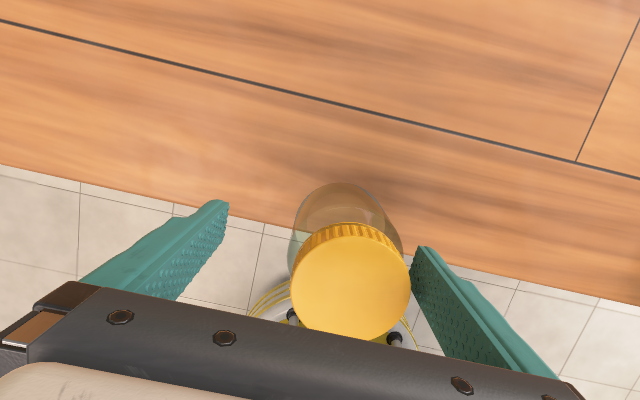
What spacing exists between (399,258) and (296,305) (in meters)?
0.06

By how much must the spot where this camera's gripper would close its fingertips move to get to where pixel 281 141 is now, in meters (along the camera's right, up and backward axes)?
(-0.030, 0.069, -0.054)

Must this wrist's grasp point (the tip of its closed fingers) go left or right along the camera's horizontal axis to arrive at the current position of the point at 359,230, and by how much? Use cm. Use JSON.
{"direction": "right", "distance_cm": 2.0}

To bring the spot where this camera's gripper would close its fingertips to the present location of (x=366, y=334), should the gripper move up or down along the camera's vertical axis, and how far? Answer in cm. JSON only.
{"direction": "down", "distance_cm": 4.5}

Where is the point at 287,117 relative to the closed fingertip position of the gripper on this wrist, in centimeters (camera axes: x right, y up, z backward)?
(-2.5, 8.6, -5.0)

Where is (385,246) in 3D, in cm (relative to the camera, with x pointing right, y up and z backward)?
(3.2, -2.2, -15.1)

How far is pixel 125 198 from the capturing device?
102.0 cm

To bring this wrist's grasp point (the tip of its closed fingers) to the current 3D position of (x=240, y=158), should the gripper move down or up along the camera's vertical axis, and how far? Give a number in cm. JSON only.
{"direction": "up", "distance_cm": 5.7}

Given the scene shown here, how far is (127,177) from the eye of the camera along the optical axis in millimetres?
246

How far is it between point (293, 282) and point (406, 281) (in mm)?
56

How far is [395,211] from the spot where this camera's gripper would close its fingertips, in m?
0.09

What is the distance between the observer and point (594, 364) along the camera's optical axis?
118.1cm

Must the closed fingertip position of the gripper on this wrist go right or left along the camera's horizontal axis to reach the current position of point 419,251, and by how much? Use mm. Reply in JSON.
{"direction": "right", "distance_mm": 56}

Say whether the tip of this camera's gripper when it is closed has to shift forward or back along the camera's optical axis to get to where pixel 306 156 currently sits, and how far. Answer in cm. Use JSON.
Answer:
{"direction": "forward", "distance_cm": 5.7}

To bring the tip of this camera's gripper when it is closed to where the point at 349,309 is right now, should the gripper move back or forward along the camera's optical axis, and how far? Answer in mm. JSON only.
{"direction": "back", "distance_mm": 24}

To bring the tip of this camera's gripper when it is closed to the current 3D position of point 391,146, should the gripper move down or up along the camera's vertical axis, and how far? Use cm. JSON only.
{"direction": "up", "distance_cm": 6.6}

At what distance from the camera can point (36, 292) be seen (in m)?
1.11

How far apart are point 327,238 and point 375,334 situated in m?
0.06

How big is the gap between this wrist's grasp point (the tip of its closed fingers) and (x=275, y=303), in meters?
0.80

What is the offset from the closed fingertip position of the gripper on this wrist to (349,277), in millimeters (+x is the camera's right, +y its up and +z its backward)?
(14, -13, 28)
